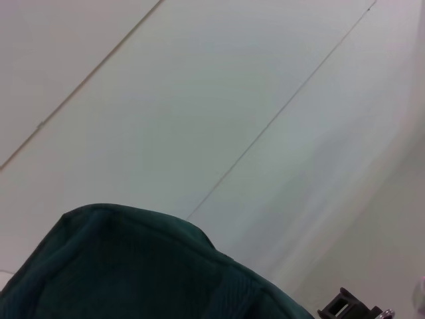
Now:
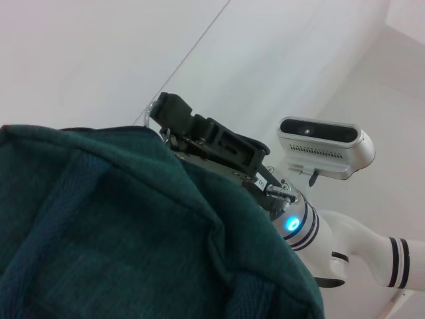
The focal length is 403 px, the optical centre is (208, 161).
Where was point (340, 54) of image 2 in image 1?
[389, 147]
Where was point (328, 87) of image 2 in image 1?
[377, 178]
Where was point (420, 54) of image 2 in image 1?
out of view
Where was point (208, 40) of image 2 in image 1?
[262, 141]
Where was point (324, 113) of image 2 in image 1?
[373, 204]
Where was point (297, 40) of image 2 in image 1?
[346, 137]
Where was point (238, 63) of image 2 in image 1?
[288, 160]
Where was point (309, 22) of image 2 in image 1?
[358, 121]
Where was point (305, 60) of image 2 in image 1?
[354, 154]
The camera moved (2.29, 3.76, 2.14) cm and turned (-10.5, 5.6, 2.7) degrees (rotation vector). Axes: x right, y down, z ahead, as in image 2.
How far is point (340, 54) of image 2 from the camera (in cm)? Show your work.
In image 1: (389, 147)
Lens distortion: small
With the camera's turn undone = (389, 147) rotated by (10.5, -5.6, -2.7) degrees = (345, 66)
Disparity in y = 66 - 54 = 12 px
Pixels from centre = 66 - 161 = -95 px
Depth = (focal length * move down - pixels from centre * move ahead) / disparity = (403 * 3.76 - (-95) * 2.14) / 12 = (1515.28 - (-203.3)) / 12 = 1718.58 / 12 = 143.2 cm
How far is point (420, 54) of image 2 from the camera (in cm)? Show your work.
In image 1: out of view, so can't triangulate
Depth by eye ≈ 180.0 cm
